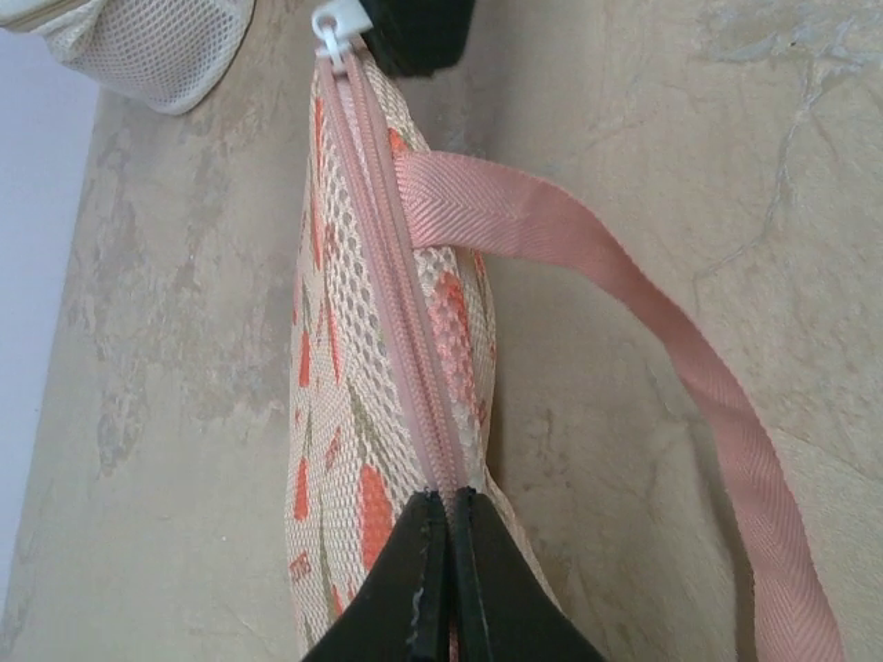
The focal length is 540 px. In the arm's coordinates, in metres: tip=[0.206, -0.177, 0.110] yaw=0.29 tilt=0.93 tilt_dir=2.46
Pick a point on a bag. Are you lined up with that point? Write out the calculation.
Bag: at (160, 51)
Where the gripper would land if lowered straight down: (647, 504)
Gap right in the image ≈ -0.296 m
Gap up in the image ≈ 0.316 m
Image right, in the arm's axes = (cos(yaw), sin(yaw)) = (cos(0.29), sin(0.29)) = (0.958, 0.286)
Image up, in the arm's axes = (-sin(yaw), cos(yaw)) = (-0.286, 0.958)
Move = gap right × image right + gap up × image up = -0.296 × (0.958, 0.286) + 0.316 × (-0.286, 0.958) = (-0.374, 0.218) m
New position = tip + move = (0.206, -0.177) + (-0.374, 0.218) = (-0.168, 0.041) m
Length of the move = √((-0.374)² + 0.218²) = 0.433 m
Lined up (within 0.02 m)? 0.433 ≥ 0.02, so no
